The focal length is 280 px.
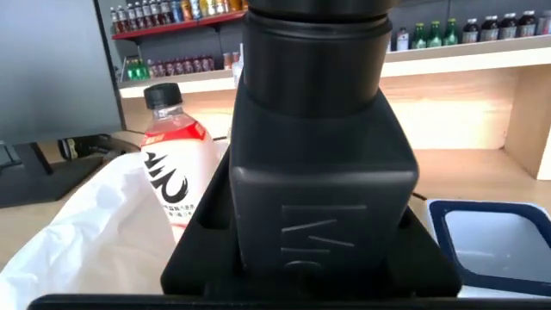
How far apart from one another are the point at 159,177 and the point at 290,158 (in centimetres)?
21.6

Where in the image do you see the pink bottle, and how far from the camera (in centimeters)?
(176, 172), 23.7 centimeters

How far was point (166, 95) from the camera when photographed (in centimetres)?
23.6

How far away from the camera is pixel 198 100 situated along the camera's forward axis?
24.70 inches

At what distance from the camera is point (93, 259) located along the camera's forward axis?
8.99 inches

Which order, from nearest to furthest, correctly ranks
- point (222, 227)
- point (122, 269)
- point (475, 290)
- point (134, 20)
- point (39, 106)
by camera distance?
point (222, 227), point (475, 290), point (122, 269), point (39, 106), point (134, 20)

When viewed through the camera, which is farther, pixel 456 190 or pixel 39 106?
pixel 39 106

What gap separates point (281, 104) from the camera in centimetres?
6.1

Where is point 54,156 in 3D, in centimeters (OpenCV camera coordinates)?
(-57.7, 0.1, 72.4)

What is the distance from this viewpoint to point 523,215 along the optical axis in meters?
0.248

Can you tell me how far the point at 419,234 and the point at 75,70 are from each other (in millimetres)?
676

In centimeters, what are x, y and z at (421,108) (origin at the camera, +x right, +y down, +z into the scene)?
(25.4, -8.3, 48.6)

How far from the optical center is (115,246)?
24.9 cm

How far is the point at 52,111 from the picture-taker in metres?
0.572

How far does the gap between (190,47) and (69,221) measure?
206.6 centimetres

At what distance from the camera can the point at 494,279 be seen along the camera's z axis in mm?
200

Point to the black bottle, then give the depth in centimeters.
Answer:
(318, 172), 5.2 centimeters

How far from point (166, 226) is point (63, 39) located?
0.500 meters

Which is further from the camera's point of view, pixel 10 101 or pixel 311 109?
pixel 10 101
